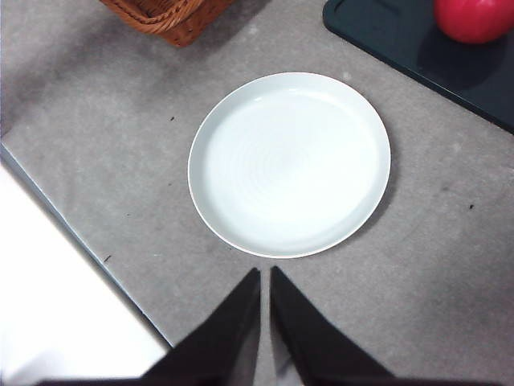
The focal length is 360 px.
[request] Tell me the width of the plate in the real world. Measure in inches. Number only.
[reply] 7.3
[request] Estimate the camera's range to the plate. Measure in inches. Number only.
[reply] 13.6
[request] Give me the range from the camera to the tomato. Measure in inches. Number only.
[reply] 12.2
